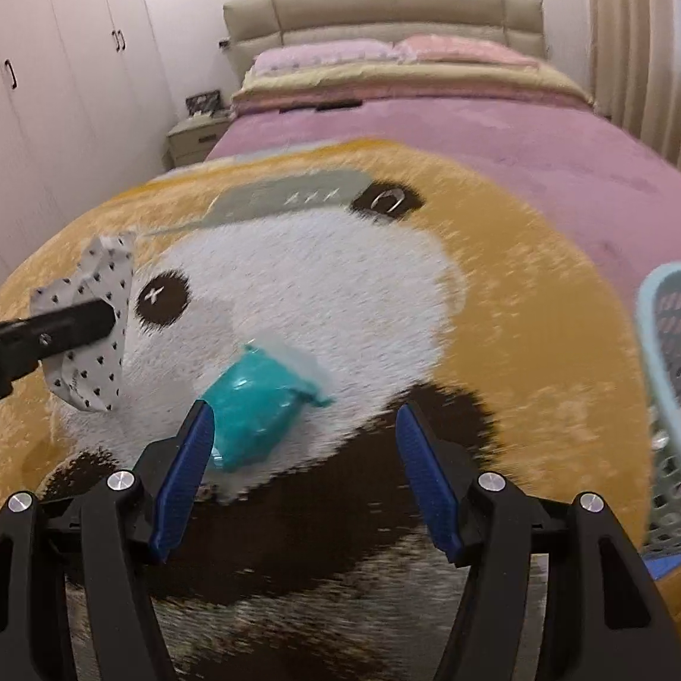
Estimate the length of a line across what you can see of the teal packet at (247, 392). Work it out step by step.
Physical span ≈ 3.8 cm
Endpoints: (227, 369), (284, 437)
Span in the image = √((284 - 227)² + (437 - 369)²) = 89 px
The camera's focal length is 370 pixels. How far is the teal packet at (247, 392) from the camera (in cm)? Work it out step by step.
Distance from the camera = focal length · physical span / span in the image = 370 · 3.8 / 89 = 15.8 cm
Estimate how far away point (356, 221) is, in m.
0.256
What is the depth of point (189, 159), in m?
1.987
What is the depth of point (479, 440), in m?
0.137
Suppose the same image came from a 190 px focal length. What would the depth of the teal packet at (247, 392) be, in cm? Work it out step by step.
Distance from the camera = focal length · physical span / span in the image = 190 · 3.8 / 89 = 8.1 cm
